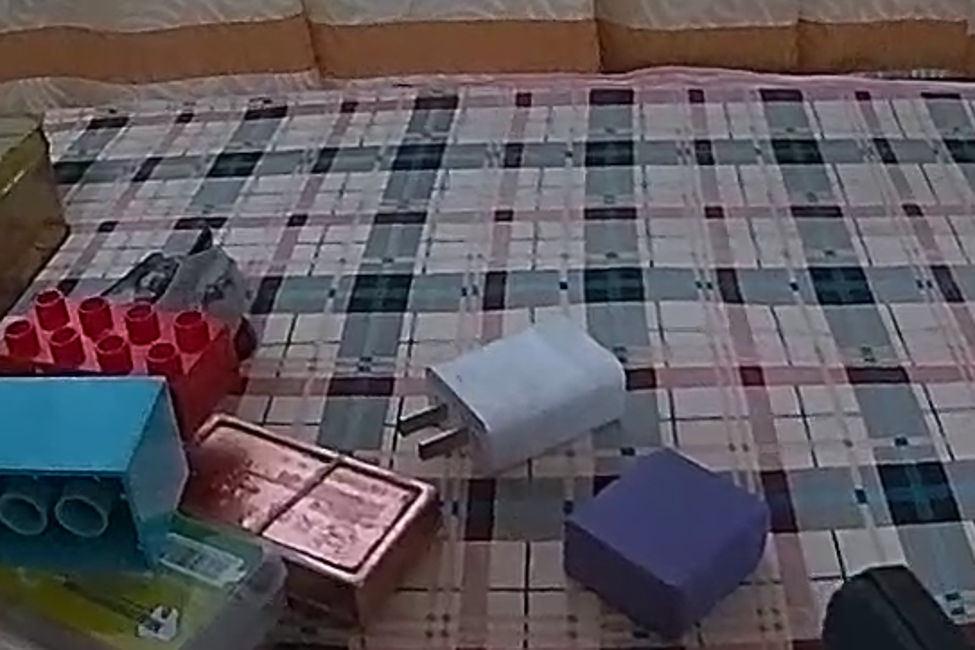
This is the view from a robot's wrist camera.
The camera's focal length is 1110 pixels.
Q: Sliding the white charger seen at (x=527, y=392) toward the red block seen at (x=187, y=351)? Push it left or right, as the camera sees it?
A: left
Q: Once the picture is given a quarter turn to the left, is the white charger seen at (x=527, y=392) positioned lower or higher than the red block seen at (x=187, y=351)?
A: higher
